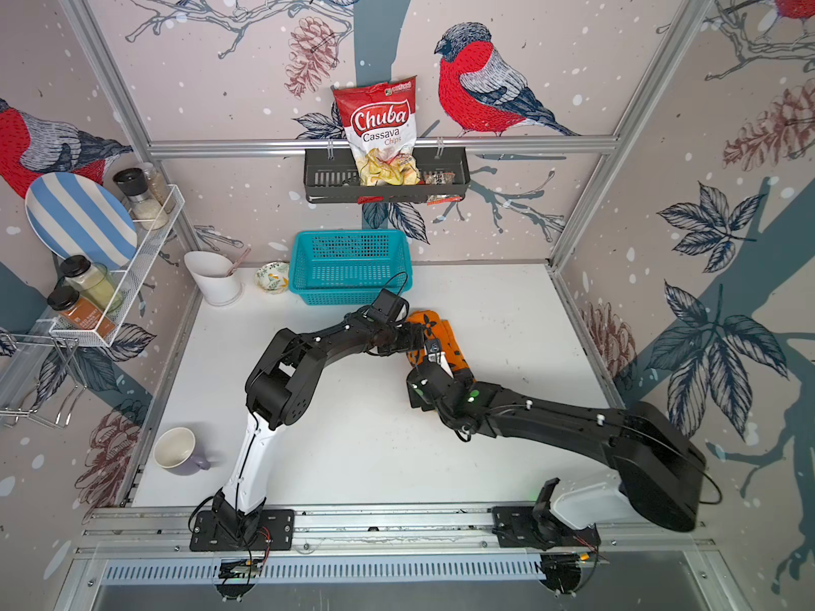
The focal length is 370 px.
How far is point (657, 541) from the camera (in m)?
0.736
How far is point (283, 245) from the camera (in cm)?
123.3
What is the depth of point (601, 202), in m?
1.049
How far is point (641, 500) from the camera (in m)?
0.444
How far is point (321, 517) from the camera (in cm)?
77.6
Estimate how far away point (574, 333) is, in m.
1.069
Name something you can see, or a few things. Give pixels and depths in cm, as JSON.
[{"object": "teal plastic basket", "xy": [327, 267], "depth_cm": 123.5}, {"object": "small patterned bowl", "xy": [273, 278], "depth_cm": 118.7}, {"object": "white mug", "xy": [172, 453], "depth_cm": 81.9}, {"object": "white ceramic utensil cup", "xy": [215, 274], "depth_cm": 110.8}]
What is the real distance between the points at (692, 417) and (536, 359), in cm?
32.5
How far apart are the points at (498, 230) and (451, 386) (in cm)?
72.7
